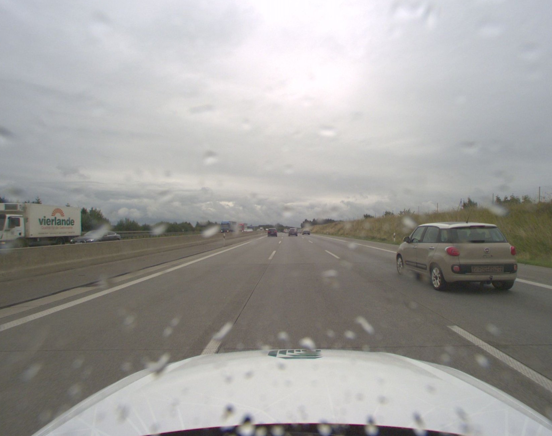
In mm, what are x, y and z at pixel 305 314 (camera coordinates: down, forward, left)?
(1693, 5682, -534)

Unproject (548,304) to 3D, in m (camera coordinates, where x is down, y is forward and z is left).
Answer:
(1.62, 5.85, -5.16)

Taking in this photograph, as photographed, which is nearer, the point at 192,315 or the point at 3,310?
the point at 192,315

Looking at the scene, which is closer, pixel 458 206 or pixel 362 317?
pixel 362 317

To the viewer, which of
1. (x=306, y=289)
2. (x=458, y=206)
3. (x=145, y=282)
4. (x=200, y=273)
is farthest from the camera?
(x=458, y=206)

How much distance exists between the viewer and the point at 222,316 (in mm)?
5680

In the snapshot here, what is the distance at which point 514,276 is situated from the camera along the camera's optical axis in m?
5.62

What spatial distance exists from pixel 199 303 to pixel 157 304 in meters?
0.85

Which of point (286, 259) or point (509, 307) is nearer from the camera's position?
point (509, 307)

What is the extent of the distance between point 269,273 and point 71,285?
5.78 m

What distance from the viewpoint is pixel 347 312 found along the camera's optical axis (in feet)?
18.7

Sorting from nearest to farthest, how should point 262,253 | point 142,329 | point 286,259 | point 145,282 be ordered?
point 142,329, point 145,282, point 286,259, point 262,253

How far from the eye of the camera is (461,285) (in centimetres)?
648

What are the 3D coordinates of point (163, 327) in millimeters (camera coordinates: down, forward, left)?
(1702, 5141, 1755)

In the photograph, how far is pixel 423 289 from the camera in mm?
7661

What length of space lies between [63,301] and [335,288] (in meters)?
6.17

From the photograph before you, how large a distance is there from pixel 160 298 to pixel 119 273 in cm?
545

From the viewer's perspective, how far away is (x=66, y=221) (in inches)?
1088

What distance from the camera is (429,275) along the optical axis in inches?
316

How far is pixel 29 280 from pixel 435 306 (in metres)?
10.8

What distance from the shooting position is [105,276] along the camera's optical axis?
1085cm

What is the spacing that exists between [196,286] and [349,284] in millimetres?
4113

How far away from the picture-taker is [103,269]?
12365mm
